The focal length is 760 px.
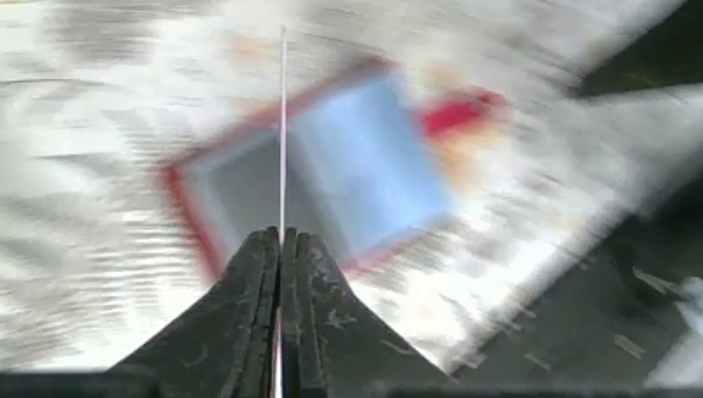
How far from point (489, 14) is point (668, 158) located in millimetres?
193

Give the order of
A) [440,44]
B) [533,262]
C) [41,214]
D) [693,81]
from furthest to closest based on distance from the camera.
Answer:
[533,262] > [440,44] > [41,214] > [693,81]

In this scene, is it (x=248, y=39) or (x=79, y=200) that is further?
(x=248, y=39)

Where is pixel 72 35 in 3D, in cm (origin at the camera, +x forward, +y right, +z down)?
(36.7, -14.1, -8.2)

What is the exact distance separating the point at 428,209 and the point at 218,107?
0.452 ft

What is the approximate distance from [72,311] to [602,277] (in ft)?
1.185

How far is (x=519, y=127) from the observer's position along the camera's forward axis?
0.515 m

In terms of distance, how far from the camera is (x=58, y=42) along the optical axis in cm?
36.4

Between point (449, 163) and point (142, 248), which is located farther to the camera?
point (449, 163)

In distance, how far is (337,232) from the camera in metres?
0.434

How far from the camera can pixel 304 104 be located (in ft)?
1.416

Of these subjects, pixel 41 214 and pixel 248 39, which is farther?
pixel 248 39

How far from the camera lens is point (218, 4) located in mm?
408

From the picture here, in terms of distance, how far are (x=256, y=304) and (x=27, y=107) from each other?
29.9 cm

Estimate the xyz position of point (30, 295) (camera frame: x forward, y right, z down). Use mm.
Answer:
(355, -155, 46)

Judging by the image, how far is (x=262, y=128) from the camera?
0.416 m

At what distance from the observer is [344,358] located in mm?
84

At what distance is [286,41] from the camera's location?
428mm

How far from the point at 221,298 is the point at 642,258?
0.514 meters

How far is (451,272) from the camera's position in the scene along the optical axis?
1.585 feet

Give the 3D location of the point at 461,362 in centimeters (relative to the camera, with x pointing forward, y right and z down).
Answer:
(48.4, 6.8, 10.1)

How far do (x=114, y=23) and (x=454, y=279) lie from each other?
0.257 meters

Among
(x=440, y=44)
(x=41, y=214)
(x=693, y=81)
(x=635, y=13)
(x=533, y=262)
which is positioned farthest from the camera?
(x=635, y=13)
